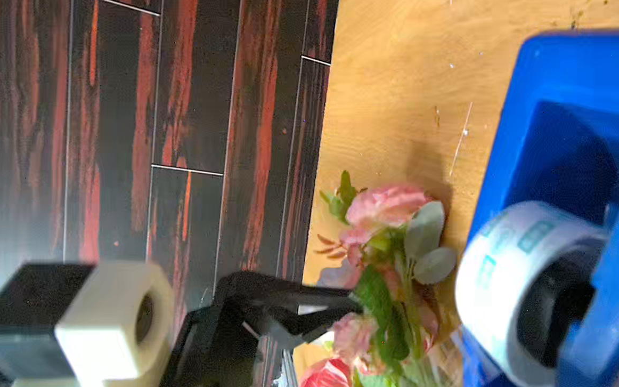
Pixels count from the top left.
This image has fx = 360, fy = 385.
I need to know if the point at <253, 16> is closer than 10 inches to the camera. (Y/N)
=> N
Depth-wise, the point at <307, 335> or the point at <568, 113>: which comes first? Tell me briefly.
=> The nearer one is the point at <568, 113>.
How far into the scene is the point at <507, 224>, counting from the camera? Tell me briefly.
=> The camera is 2.8 inches from the point at <507, 224>.
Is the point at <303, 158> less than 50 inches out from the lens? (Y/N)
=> Y
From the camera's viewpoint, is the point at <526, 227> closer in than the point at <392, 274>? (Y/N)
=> Y
